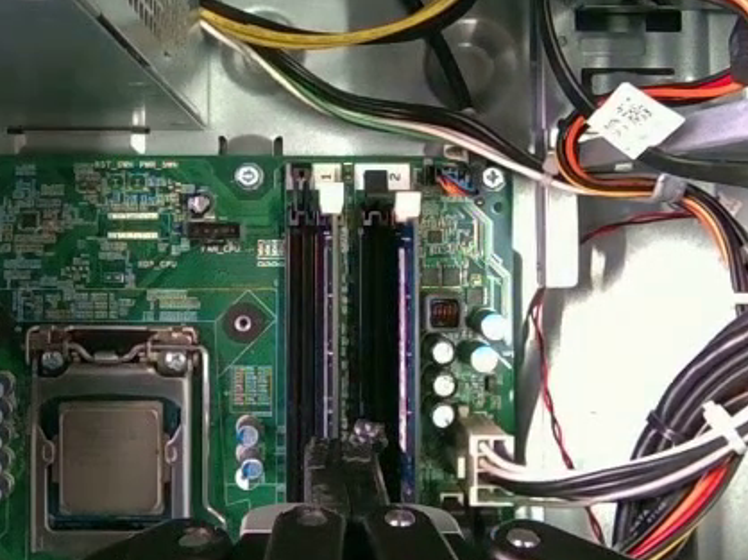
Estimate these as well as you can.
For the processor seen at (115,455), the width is 3.0 cm.
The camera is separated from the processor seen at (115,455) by 20.2 cm.
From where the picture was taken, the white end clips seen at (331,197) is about 19.2 cm away.
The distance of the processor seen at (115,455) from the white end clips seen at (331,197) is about 9.7 cm.
